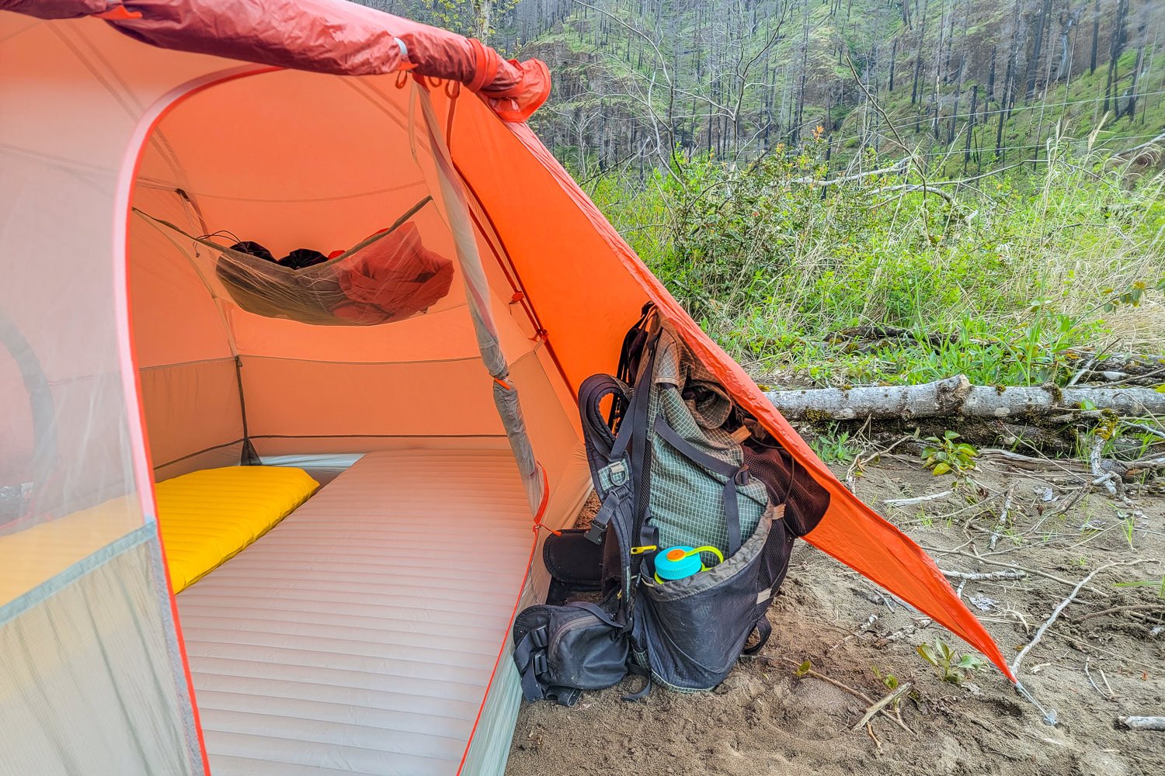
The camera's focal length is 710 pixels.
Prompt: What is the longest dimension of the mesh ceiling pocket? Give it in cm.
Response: 75cm

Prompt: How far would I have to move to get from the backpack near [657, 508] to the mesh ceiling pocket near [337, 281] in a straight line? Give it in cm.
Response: 89cm

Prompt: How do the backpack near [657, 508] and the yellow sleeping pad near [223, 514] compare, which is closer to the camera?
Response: the backpack

